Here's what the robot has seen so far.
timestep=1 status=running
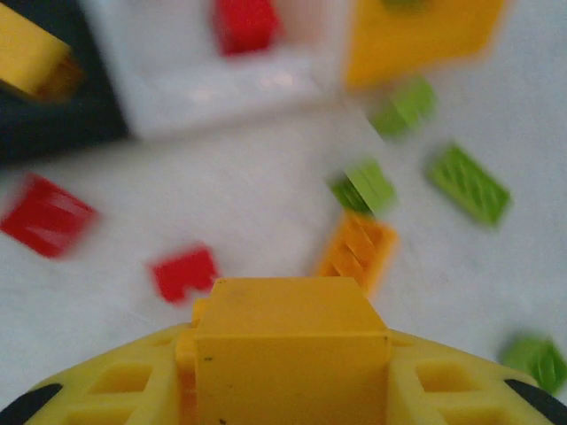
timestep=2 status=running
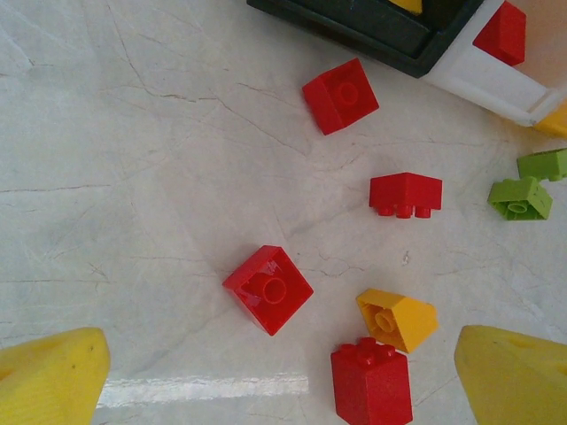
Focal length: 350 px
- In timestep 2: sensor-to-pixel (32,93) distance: 14.8 centimeters
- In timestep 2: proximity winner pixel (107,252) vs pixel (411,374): pixel (107,252)
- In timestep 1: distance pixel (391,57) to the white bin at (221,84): 10.8 centimeters
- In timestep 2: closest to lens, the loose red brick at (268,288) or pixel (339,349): the loose red brick at (268,288)
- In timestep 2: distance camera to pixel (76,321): 15.2 centimeters
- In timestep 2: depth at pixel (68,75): 15.4 centimeters
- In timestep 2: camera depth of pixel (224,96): 18.7 centimeters
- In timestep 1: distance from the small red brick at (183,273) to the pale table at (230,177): 7.1 centimeters
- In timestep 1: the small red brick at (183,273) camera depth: 17.5 centimeters
